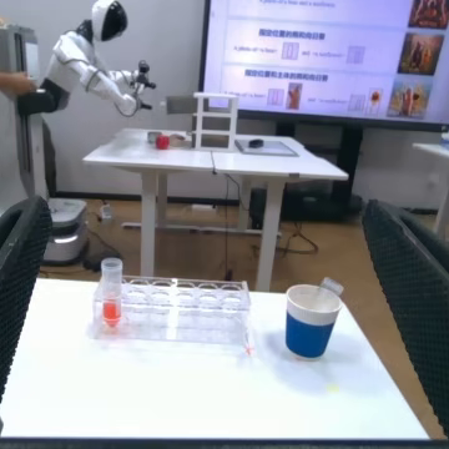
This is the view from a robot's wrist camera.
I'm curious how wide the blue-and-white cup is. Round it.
6 centimetres
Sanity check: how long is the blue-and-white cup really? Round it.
11 centimetres
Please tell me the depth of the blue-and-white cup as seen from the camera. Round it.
60 centimetres
